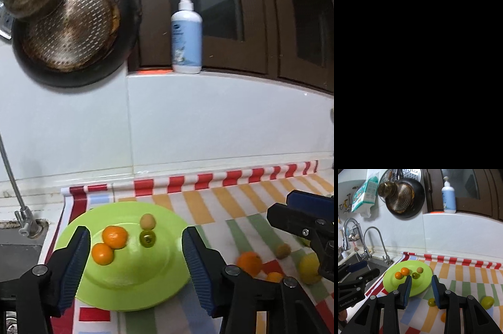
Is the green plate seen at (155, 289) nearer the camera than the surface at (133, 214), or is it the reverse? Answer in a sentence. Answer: That would be the green plate seen at (155, 289).
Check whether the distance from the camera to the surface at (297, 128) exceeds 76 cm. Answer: No
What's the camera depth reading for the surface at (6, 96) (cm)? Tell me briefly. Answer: About 29 cm.
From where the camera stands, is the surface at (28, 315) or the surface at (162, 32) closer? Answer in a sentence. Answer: The surface at (28, 315) is closer.
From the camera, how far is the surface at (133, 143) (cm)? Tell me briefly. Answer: About 41 cm from the camera.
